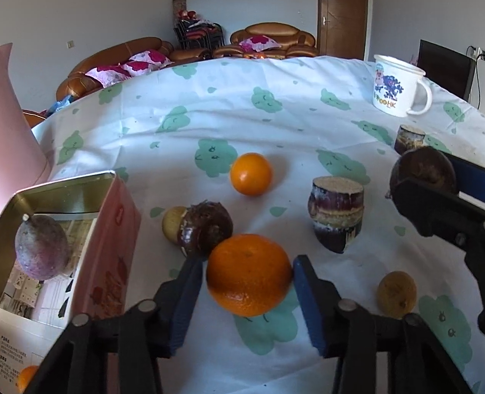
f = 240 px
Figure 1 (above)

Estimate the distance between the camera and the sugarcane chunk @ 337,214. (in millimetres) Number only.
138
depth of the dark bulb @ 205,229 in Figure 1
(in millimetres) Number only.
135
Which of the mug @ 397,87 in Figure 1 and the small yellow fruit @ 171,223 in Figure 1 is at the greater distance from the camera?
mug
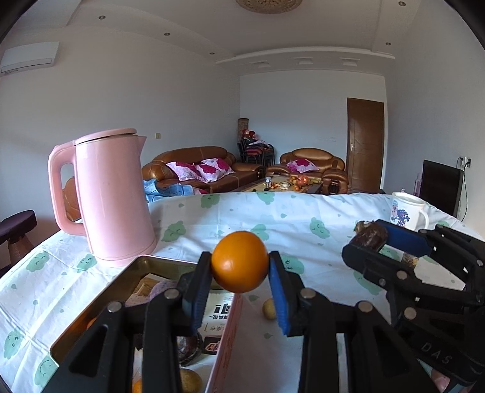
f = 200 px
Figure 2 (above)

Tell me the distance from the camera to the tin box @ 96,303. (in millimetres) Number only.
141
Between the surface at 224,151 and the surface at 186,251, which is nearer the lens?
surface at 186,251
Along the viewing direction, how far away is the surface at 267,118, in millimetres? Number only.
4357
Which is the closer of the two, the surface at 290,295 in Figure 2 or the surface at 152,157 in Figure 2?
surface at 290,295 in Figure 2
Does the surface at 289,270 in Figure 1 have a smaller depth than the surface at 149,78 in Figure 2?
yes
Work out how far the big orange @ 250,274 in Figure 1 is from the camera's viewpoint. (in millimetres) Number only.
107
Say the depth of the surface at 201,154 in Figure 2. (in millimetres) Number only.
3190
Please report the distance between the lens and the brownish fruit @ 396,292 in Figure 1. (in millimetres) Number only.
103
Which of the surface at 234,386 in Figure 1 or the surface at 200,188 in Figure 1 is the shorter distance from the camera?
surface at 234,386 in Figure 1
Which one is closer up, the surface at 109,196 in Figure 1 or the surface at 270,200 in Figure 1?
surface at 109,196 in Figure 1
